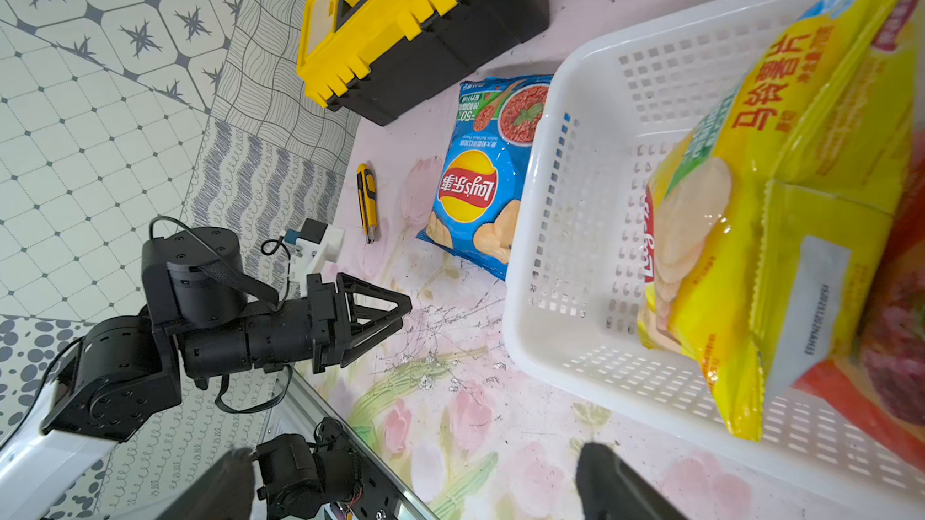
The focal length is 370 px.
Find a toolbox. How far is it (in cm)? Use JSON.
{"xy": [422, 4], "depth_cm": 42.1}
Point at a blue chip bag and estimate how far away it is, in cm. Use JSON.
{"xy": [502, 105], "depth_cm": 40.9}
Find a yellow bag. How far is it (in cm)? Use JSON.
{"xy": [775, 192], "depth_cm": 14.5}
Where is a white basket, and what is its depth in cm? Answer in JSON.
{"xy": [639, 84], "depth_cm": 32.2}
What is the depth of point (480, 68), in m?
0.545
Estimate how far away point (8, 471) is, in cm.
26.7
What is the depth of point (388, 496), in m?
0.497
